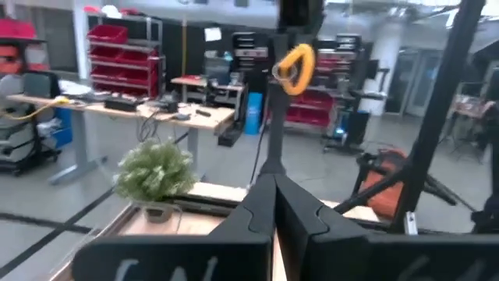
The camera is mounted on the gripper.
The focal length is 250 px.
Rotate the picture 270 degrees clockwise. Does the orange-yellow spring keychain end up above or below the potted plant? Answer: Above
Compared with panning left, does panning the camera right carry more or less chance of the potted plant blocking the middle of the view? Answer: Less
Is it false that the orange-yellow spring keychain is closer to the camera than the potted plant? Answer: No
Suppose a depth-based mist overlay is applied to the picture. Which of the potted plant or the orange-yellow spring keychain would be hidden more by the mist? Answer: The potted plant
